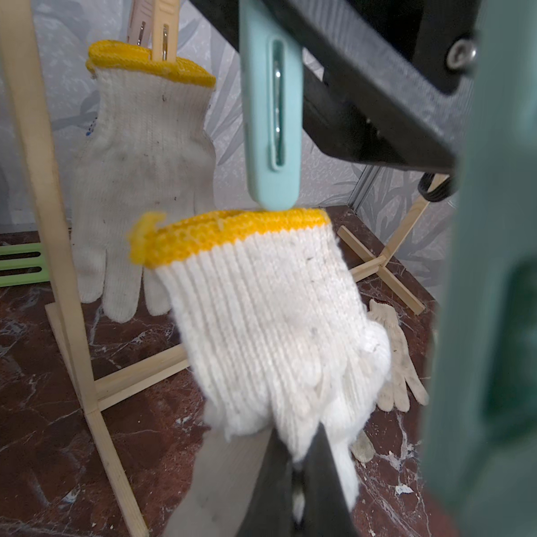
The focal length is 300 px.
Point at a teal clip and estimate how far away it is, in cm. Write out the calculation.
Location: (273, 116)
Opposite edges: (243, 106), (302, 102)
Apparent size = √((302 − 243)² + (106 − 102)²) = 59 px
Real size ≈ 1.5 cm
Depth = focal length × real size / apparent size = 300 × 1.5 / 59 = 7.6 cm
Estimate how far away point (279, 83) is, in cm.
7.5
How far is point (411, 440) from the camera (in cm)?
46.0
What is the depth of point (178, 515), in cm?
9.7
